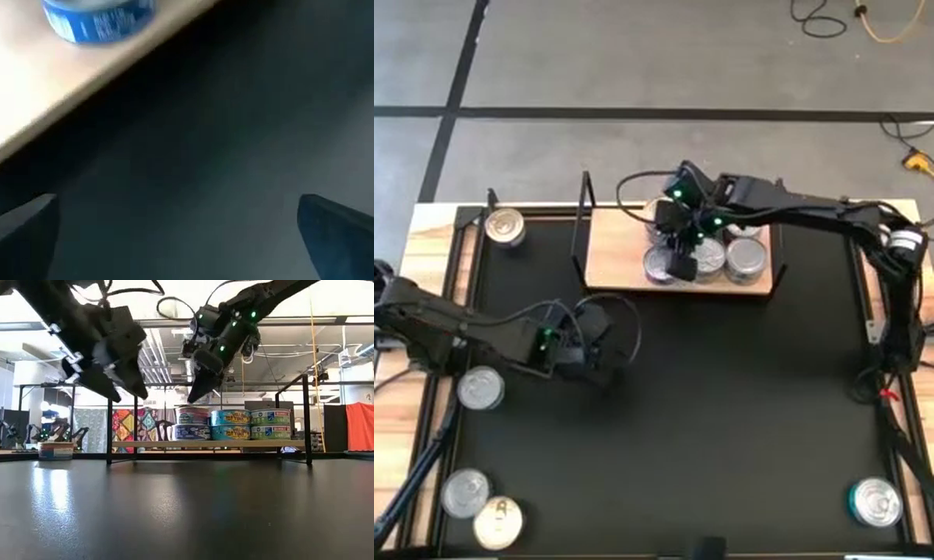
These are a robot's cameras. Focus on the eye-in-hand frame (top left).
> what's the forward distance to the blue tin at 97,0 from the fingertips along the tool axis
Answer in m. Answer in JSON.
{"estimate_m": 0.137}
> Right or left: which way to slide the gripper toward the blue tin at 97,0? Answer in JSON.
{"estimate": "left"}
